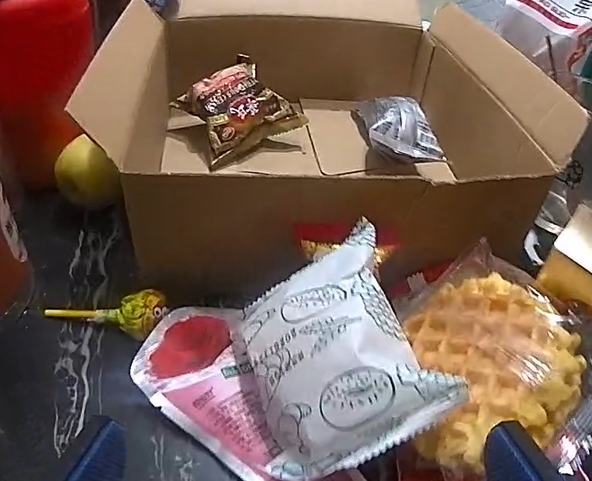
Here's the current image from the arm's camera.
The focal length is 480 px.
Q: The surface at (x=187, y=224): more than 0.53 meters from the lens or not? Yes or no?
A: no
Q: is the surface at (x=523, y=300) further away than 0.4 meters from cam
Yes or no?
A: no
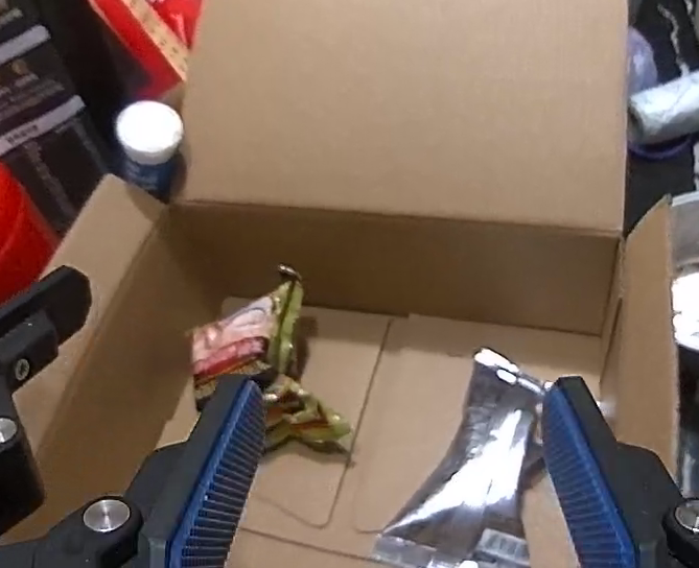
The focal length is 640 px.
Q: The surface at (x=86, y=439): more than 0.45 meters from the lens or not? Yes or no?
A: no
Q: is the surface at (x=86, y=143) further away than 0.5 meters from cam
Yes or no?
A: no
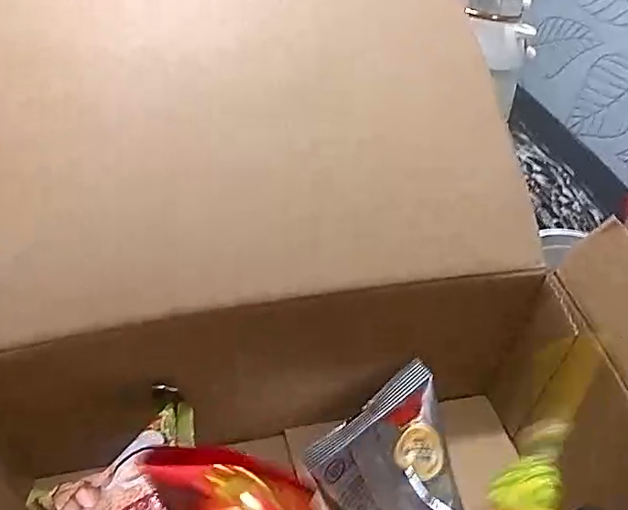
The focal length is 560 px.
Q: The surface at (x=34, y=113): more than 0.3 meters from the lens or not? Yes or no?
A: no
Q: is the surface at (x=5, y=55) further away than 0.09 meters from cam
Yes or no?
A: yes
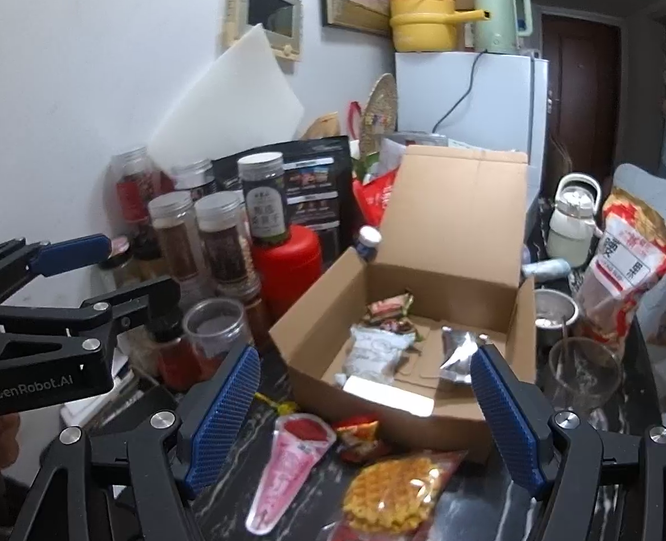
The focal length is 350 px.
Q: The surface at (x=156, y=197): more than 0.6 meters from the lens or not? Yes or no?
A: no
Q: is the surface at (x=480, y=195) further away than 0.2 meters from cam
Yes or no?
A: yes
